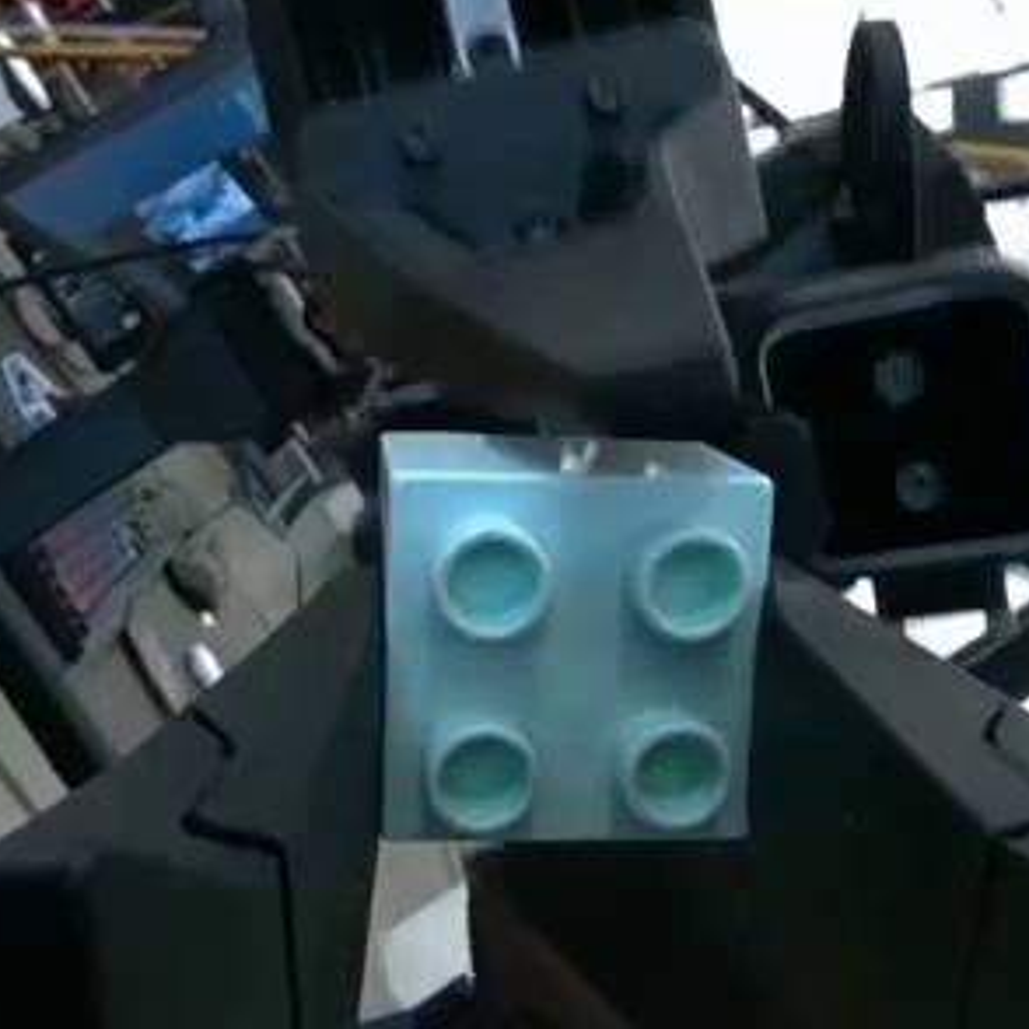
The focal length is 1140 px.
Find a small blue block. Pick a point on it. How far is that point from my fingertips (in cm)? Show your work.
Where the fingertips would meet: pixel (563, 607), depth ≈ 11.0 cm
Small blue block: pixel (575, 544), depth ≈ 9.3 cm
Forward = object depth - fingertip depth = 9.3 - 11.0 = -1.7 cm
Right of the fingertips ≈ -0.1 cm
Down from the fingertips ≈ -0.8 cm
Straight-line distance = √(forward² + right² + down²) = √((-1.7)² + (-0.1)² + (-0.8)²) = 1.9 cm
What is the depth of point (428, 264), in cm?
11.8
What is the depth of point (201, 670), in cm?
128.6
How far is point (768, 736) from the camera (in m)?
0.09
